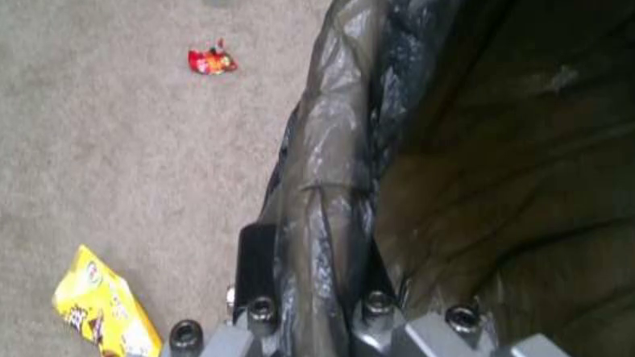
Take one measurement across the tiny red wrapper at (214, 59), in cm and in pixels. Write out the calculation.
Physical span ≈ 7.0 cm
Edge pixels: (191, 68), (228, 54)
Span in the image = √((228 - 191)² + (68 - 54)²) = 40 px
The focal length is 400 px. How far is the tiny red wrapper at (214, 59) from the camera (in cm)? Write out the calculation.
Depth = focal length × physical span / span in the image = 400 × 7.0 / 40 = 70.0 cm
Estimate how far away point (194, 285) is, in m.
0.497
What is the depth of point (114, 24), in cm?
72.6
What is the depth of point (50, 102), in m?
0.618
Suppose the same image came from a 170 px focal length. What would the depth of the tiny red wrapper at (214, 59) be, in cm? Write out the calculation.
Depth = focal length × physical span / span in the image = 170 × 7.0 / 40 = 29.8 cm
